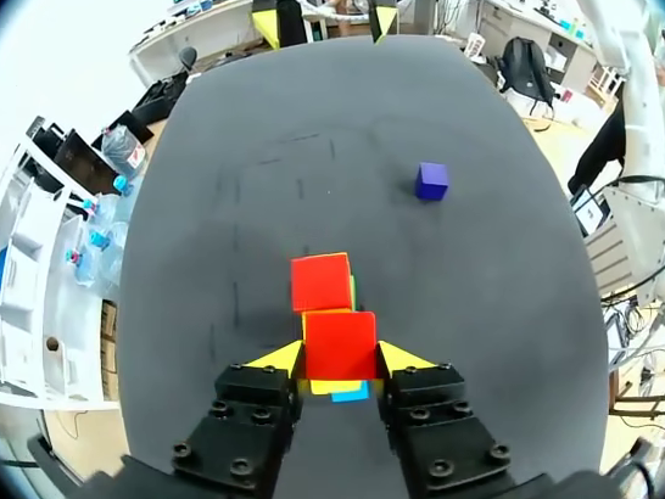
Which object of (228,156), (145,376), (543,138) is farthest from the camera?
(543,138)

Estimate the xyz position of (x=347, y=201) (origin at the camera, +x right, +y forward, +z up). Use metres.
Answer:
(0.017, 0.291, 0.055)

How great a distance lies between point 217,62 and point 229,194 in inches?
99.03

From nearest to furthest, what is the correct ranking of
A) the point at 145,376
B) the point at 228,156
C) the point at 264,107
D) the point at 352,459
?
1. the point at 352,459
2. the point at 145,376
3. the point at 228,156
4. the point at 264,107

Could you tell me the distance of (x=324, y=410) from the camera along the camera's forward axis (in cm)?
21.2

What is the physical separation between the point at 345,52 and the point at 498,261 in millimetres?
502

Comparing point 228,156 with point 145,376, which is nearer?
point 145,376

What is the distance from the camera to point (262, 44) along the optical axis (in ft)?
6.590

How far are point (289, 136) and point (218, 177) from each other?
0.117m

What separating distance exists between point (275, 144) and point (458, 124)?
0.906 ft

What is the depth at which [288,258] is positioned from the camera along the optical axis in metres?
0.274

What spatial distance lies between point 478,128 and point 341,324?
37.3 centimetres

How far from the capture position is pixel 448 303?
23.6 centimetres

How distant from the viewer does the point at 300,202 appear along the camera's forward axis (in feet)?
0.978

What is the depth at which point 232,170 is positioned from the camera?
333mm

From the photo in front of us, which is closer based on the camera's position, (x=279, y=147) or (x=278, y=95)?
(x=279, y=147)

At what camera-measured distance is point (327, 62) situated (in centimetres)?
42.2

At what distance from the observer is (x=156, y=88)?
1.694 m

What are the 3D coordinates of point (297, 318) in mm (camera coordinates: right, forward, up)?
(-35, 249, -69)

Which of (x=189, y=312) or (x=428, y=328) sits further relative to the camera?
(x=189, y=312)

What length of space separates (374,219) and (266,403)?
0.769ft

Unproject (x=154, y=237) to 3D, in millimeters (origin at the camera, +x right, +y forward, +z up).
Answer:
(-261, 310, 16)

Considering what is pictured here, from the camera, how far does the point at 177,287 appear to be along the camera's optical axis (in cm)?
27.7
